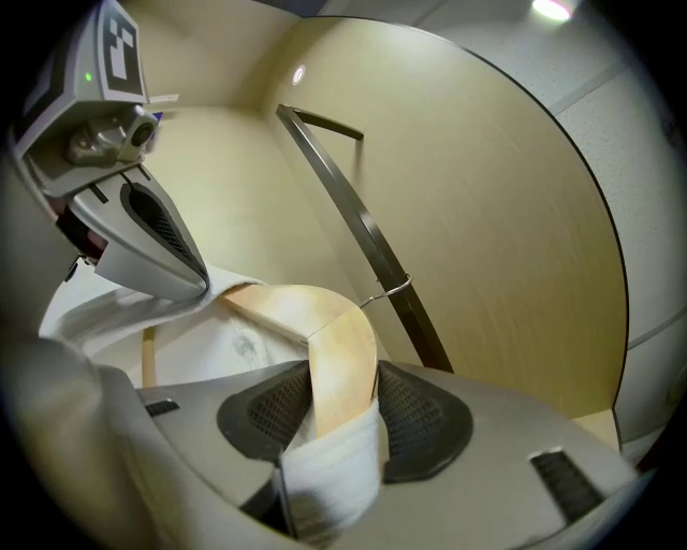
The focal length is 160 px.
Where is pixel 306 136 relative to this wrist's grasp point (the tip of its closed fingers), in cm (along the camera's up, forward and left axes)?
(23.0, 5.7, 4.0)

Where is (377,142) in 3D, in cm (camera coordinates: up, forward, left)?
(29.8, 29.2, -7.4)

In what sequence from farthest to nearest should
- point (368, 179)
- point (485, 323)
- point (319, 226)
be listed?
point (319, 226), point (368, 179), point (485, 323)

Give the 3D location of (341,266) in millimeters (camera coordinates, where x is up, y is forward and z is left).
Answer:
(34, 493, 6)

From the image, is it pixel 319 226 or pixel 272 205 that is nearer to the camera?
pixel 272 205

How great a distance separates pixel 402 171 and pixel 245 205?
410mm

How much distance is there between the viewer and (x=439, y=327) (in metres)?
0.319

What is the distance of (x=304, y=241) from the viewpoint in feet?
1.500

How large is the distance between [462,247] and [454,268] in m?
0.041

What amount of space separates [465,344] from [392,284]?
0.950 feet

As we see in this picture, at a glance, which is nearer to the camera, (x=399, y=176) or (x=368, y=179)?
(x=399, y=176)

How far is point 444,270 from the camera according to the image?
284 mm

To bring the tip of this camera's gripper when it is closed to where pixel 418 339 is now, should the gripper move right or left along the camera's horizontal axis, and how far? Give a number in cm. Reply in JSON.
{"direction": "right", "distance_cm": 7.5}

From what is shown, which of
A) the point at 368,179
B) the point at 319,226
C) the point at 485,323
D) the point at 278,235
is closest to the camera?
the point at 485,323

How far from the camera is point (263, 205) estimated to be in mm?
426

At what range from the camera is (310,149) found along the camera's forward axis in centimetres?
16.2

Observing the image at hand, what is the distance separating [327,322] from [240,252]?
0.348 m

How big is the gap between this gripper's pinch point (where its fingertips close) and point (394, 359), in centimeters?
41.2

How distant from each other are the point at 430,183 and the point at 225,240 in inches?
18.06

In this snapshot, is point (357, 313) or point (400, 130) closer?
point (357, 313)

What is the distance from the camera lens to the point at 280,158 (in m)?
0.547

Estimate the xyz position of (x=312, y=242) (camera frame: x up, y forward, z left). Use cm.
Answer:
(10.7, 47.2, 9.2)

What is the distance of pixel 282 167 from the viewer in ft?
1.746

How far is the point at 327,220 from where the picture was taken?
1.576ft

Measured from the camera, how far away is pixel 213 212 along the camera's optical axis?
337mm

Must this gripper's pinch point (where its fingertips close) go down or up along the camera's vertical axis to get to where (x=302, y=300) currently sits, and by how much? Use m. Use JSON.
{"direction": "up", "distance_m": 0.037}

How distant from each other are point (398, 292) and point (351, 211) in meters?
0.090
